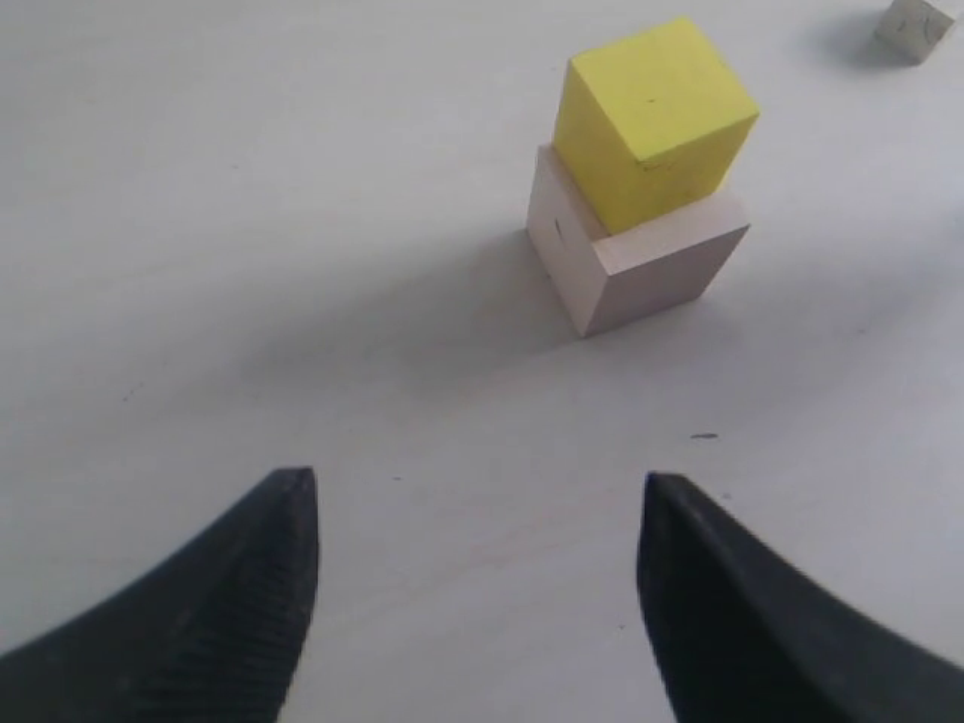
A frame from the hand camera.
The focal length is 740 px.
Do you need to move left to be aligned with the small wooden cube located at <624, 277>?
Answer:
Nope
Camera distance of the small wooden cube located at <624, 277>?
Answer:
14.0 inches
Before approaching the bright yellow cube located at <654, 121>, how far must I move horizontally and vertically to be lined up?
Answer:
2.8 inches right and 1.7 inches up
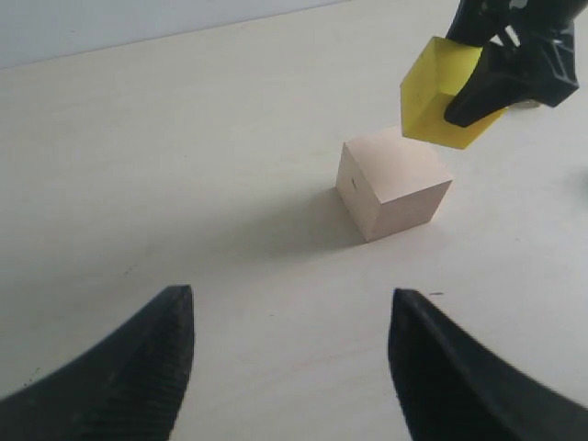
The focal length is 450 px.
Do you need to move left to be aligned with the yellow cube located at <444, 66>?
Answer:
Nope
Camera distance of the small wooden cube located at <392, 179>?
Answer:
16.8 inches
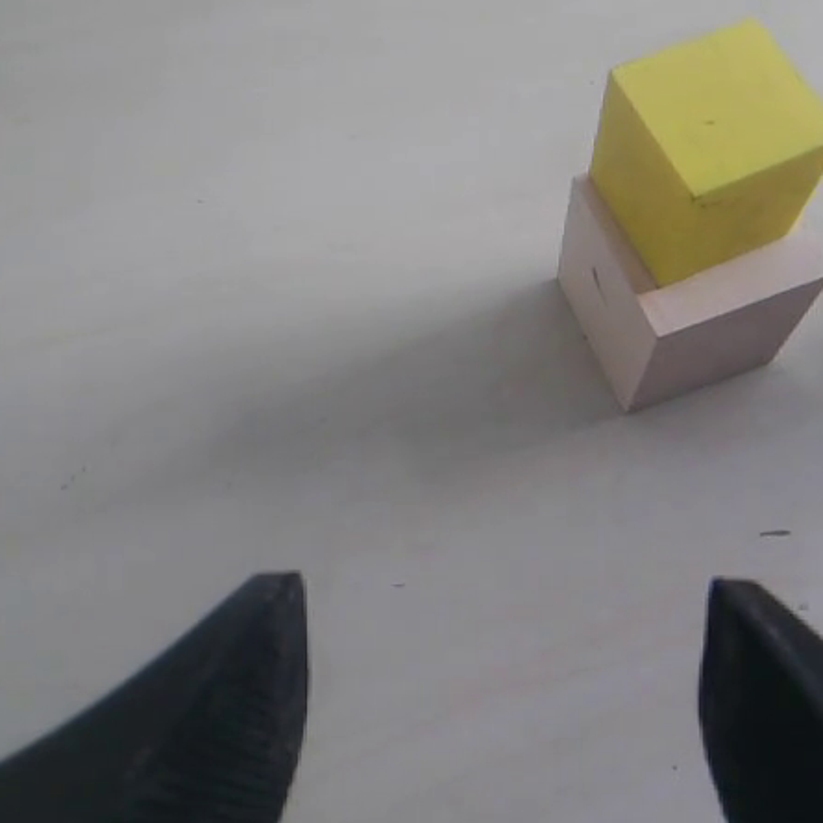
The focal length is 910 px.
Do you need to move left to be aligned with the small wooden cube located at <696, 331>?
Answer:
Nope
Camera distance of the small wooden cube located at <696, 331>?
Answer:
14.0 inches
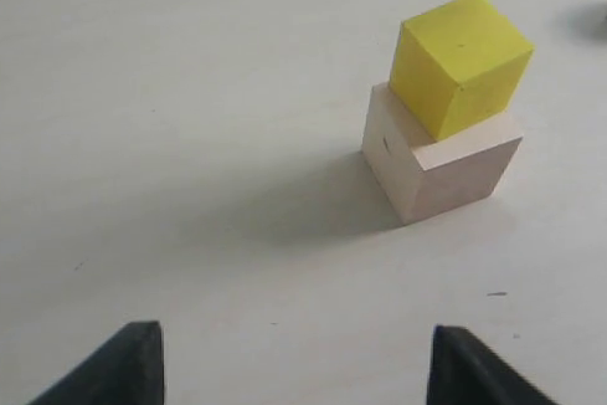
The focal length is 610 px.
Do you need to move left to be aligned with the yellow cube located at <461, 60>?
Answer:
Nope
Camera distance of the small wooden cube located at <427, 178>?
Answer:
16.4 inches
